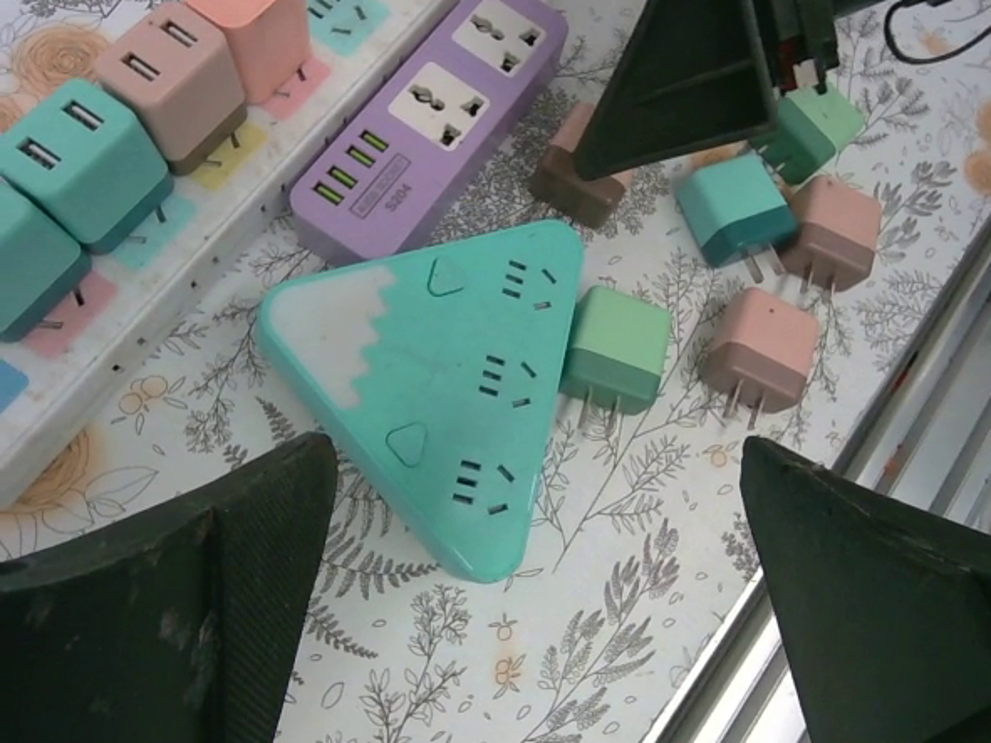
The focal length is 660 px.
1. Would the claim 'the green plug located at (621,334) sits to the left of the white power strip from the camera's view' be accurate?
no
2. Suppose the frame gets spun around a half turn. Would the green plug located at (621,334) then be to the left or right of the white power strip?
left
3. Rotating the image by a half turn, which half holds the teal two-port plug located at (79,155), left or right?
right
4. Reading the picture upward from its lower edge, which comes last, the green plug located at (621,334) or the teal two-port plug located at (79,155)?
the teal two-port plug
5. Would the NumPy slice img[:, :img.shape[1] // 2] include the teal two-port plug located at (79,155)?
yes
